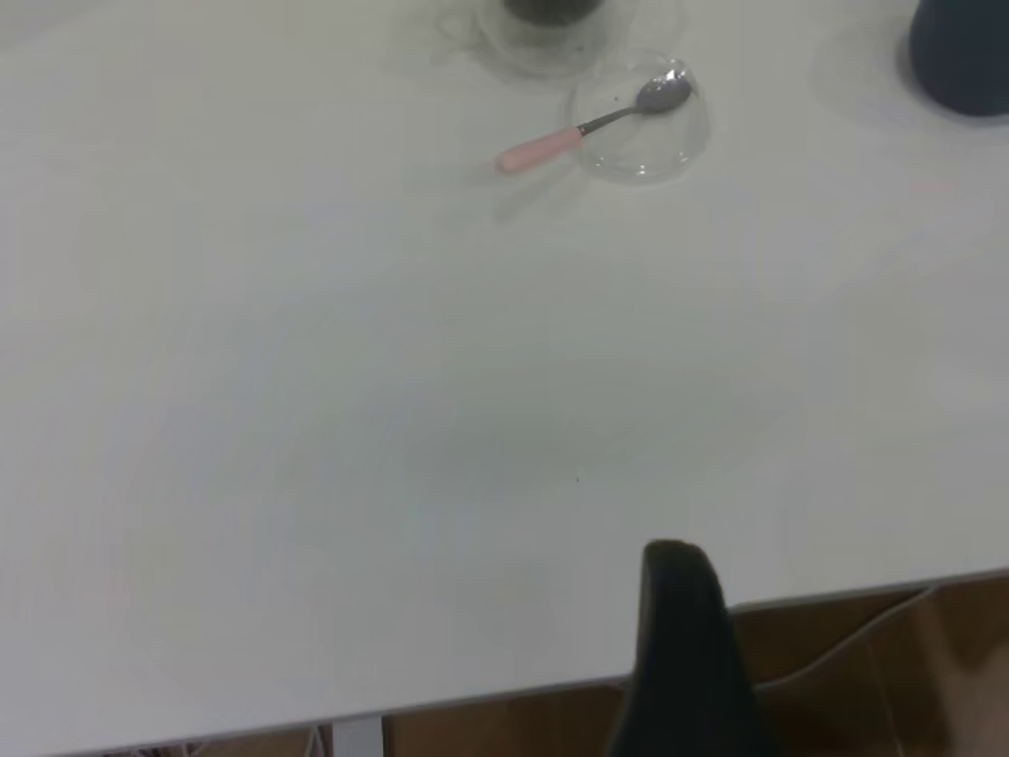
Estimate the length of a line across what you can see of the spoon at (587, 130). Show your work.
Physical size ≈ 12.9 cm
Opposite edges: (504, 173), (687, 81)
Apparent size = √((687 − 504)² + (173 − 81)²) = 205 px
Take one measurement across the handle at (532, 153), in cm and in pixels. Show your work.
Physical size ≈ 5.3 cm
Opposite edges: (497, 166), (580, 137)
Apparent size = √((580 − 497)² + (166 − 137)²) = 88 px
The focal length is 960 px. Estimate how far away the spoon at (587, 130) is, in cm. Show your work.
Distance from the camera = focal length × physical size / apparent size = 960 × 12.9 / 205 = 60.4 cm
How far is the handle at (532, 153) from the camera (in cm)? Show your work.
Distance from the camera = focal length × physical size / apparent size = 960 × 5.3 / 88 = 57.8 cm
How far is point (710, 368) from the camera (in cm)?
51.7
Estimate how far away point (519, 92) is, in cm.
60.3
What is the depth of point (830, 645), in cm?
122.3
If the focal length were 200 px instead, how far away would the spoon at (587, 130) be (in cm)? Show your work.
Distance from the camera = focal length × physical size / apparent size = 200 × 12.9 / 205 = 12.6 cm
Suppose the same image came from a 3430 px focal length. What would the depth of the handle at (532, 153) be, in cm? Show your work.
Distance from the camera = focal length × physical size / apparent size = 3430 × 5.3 / 88 = 206.6 cm
